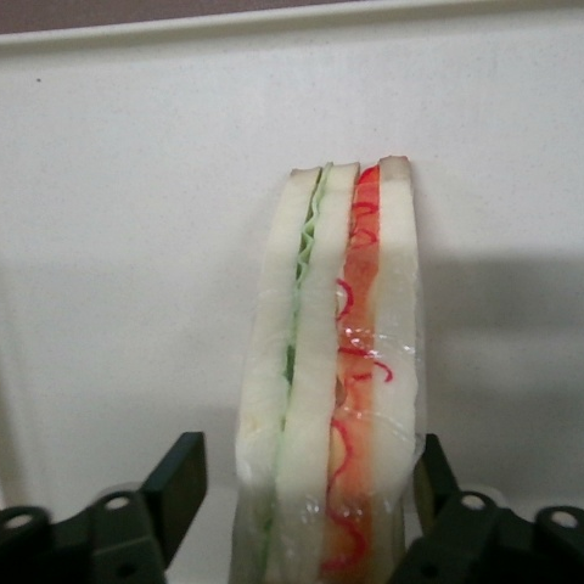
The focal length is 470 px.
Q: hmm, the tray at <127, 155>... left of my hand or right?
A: Left.
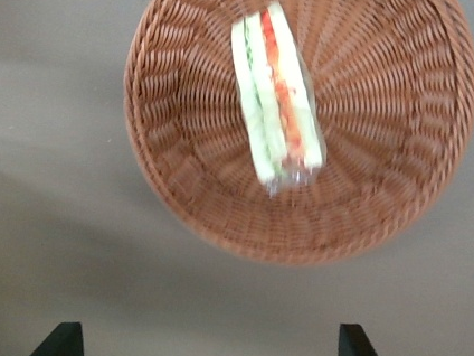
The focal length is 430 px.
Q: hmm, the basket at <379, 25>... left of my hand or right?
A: Right.
